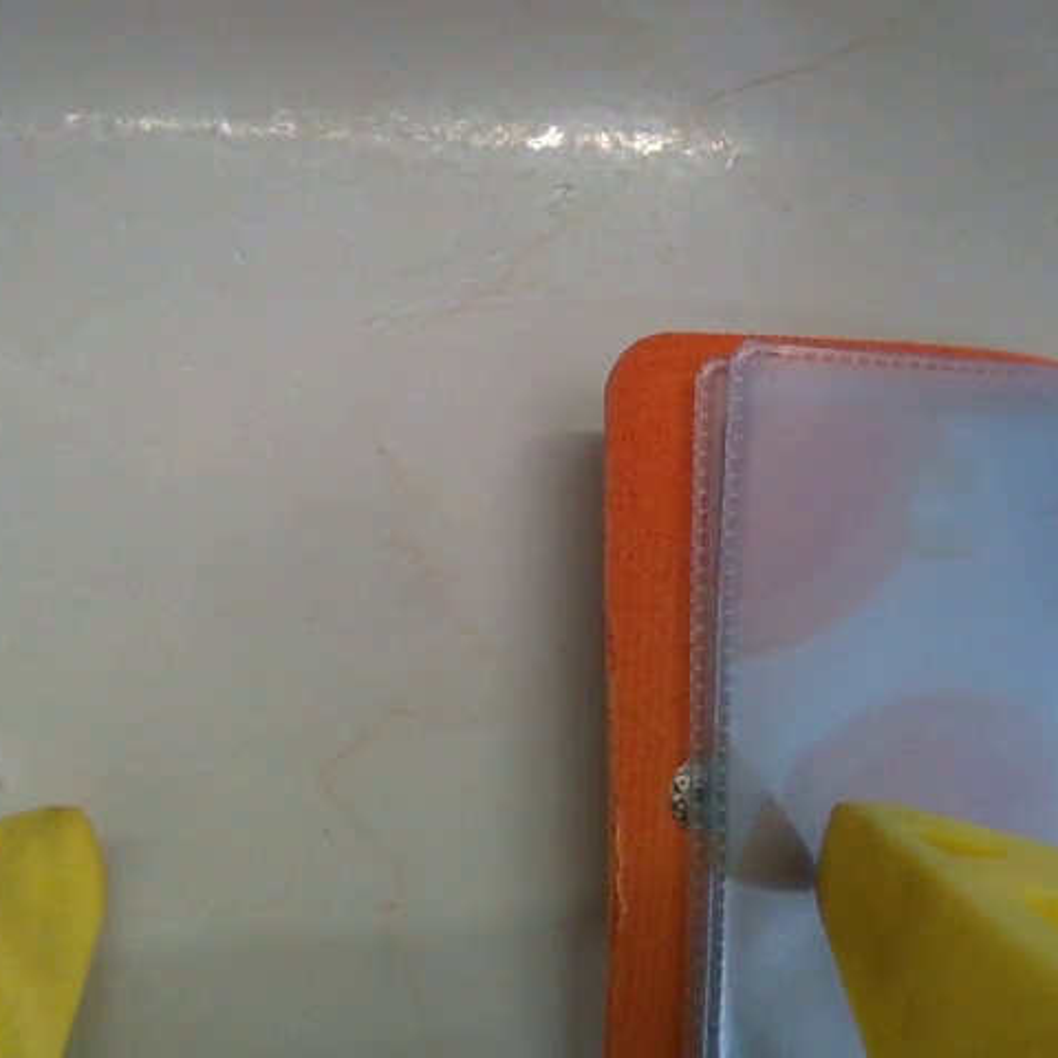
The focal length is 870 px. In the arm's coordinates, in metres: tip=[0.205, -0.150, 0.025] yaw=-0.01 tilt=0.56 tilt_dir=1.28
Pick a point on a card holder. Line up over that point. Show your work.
Card holder: pixel (911, 607)
Spot straight below the gripper: (441, 823)
Offset right in the image ≈ 0.052 m
Offset up in the image ≈ 0.026 m
Image right, in the arm's axes = (cos(yaw), sin(yaw)) = (cos(-0.01), sin(-0.01)) = (1.000, -0.010)
Image up, in the arm's axes = (-sin(yaw), cos(yaw)) = (0.010, 1.000)
Move = offset right · image right + offset up · image up = 0.052 · (1.000, -0.010) + 0.026 · (0.010, 1.000) = (0.052, 0.025) m
New position = tip + move = (0.205, -0.150) + (0.052, 0.025) = (0.257, -0.125) m
Length of the move = √(0.052² + 0.025²) = 0.058 m
Already lined up (within 0.02 m)? 0.058 ≥ 0.02, so no
